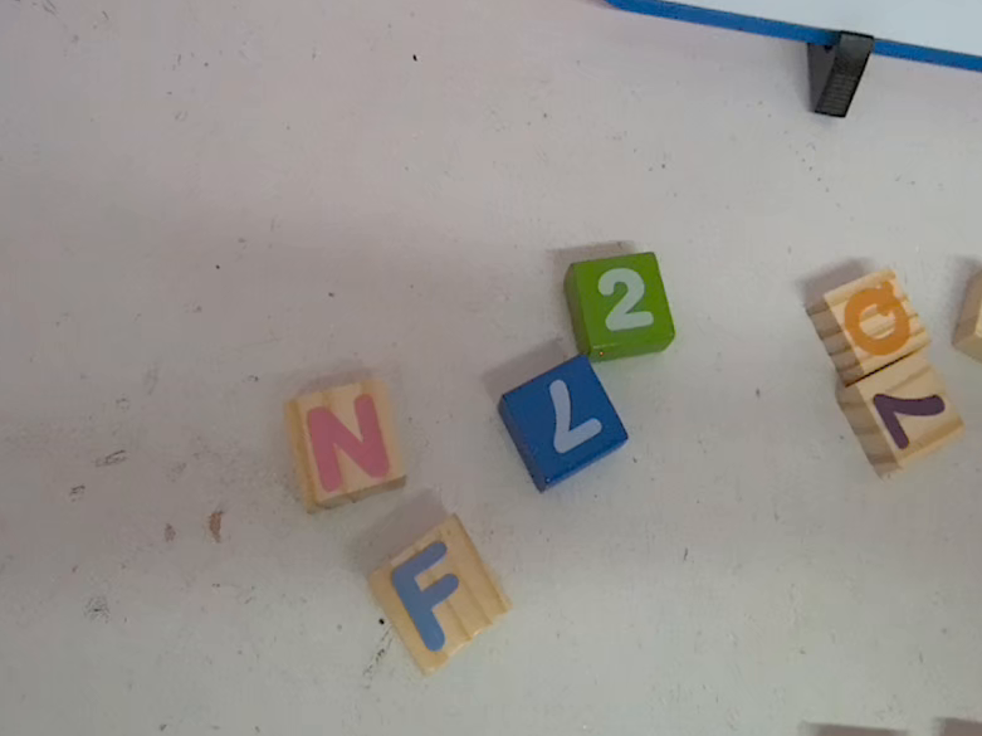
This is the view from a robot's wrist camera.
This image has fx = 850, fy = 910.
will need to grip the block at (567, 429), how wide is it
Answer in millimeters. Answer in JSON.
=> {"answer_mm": 31}
